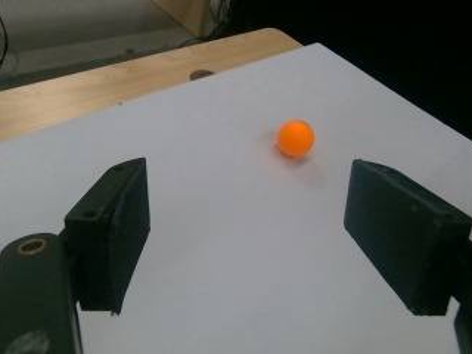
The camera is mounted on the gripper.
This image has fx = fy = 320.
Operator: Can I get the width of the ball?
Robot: ~4.0 centimetres.
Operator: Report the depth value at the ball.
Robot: ~34.4 centimetres.
